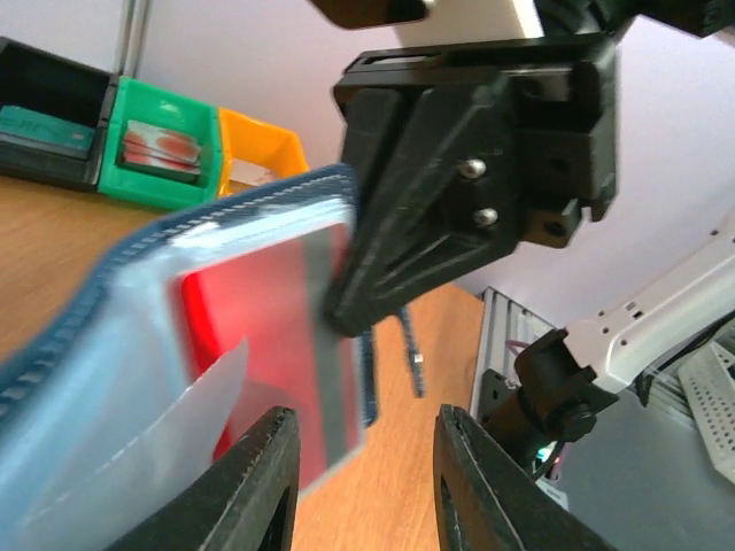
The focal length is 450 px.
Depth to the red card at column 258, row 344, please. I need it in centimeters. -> The red card at column 258, row 344 sits about 11.5 cm away.
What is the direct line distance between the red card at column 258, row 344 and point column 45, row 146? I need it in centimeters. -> About 52.3 cm apart.
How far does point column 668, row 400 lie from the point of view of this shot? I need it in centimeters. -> I'd say 76.4 cm.
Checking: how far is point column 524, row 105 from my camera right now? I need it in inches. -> Depth: 5.6 in.
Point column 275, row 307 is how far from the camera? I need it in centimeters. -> I'd estimate 11.7 cm.
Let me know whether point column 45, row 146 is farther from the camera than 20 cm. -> yes
